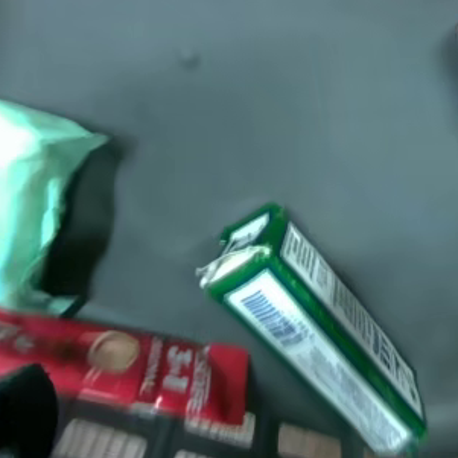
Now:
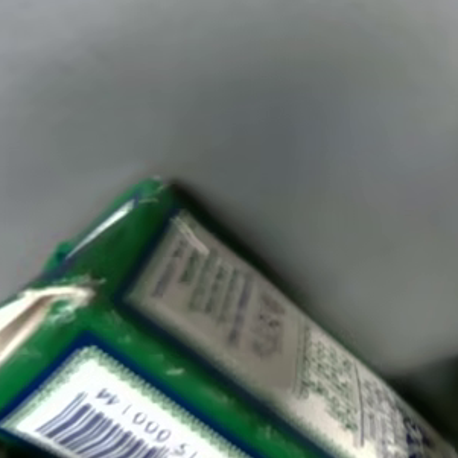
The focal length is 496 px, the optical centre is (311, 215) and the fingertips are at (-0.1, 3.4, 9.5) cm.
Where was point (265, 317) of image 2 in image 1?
[321, 269]
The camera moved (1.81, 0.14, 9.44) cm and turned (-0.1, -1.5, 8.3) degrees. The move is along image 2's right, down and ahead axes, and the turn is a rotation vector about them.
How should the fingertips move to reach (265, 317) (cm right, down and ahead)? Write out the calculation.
Match in image 1: (321, 269)
Lens distortion: small
With the camera's turn undone = (321, 269) rotated by (0.1, 1.5, -8.3) degrees = (342, 265)
Disparity in x = 342 - 265 = 77 px
Pixels from centre = 342 - 311 = 31 px
Depth = (focal length · move right - pixels from centre · move ahead) / disparity = (496 · 1.81 - 31 · 9.44) / 77 = (897.76 - 292.64) / 77 = 605.12 / 77 = 7.9 cm
Right of the camera = (x - centre x) · depth / focal length = (265 - 311) · 7.9 / 496 = -0.7 cm
Down from the camera = (y - centre y) · depth / focal length = (317 - 215) · 7.9 / 496 = 1.6 cm
From the fingertips = (right, down, depth) - fingertips = (-0.7, 1.6, 7.9) - (-0.1, 3.4, 9.5) = (-0.6, -1.8, -1.6) cm
Between the fingers? no
